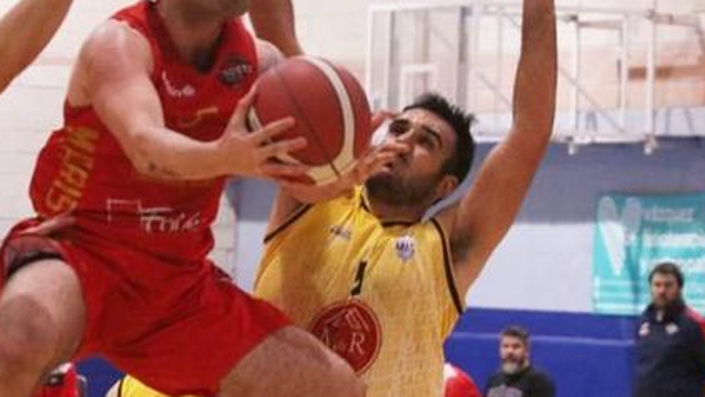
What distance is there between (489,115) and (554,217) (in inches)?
40.8

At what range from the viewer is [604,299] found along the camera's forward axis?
18766 millimetres

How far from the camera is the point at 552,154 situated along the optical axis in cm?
1922

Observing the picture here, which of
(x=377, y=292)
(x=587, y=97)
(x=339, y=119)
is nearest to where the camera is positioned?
(x=339, y=119)

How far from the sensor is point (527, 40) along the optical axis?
20.7ft

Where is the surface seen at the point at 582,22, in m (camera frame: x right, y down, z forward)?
(1.89, -1.45, 18.42)

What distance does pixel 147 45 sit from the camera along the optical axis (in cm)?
548

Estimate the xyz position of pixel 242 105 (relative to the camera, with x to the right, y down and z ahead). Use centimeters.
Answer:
(-25, -21, 517)

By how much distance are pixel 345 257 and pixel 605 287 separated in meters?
12.7

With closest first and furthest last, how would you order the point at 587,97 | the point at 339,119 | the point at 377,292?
the point at 339,119 < the point at 377,292 < the point at 587,97

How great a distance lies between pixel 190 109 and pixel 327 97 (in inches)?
19.3

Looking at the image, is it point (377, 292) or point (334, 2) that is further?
point (334, 2)

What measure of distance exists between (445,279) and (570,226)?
1275cm

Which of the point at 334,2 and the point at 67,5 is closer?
the point at 67,5

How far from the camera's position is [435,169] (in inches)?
252

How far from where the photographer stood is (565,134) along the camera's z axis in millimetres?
18543

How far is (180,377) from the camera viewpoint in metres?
5.64

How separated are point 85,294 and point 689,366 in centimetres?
938

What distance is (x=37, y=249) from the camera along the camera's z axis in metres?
5.50

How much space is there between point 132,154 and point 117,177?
0.32 metres

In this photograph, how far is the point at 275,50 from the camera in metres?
6.05

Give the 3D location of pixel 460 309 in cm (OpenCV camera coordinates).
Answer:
(32, 32, 655)

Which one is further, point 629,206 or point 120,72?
point 629,206
